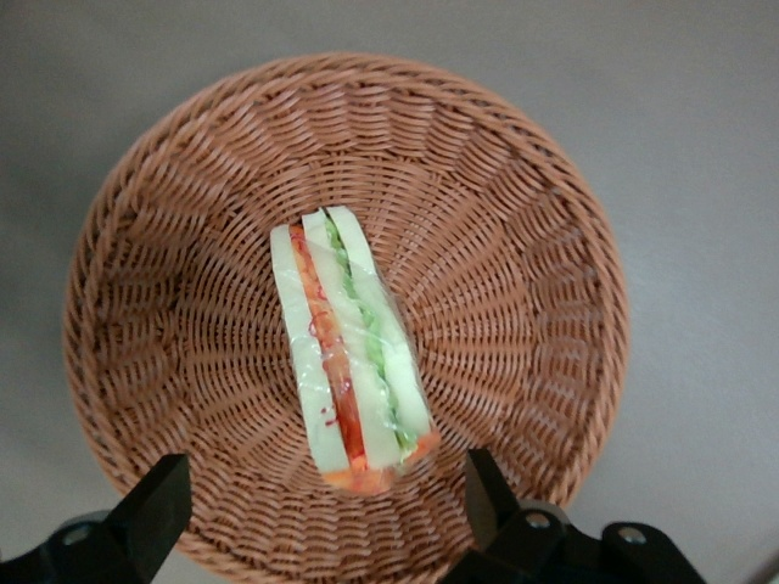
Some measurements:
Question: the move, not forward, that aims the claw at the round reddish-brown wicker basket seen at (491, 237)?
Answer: Right by 0.071 m; up by 0.068 m.

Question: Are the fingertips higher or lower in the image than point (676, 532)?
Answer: Higher.

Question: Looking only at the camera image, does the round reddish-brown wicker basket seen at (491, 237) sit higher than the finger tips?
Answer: Yes.

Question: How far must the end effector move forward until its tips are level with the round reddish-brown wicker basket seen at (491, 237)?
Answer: 0.129 m.

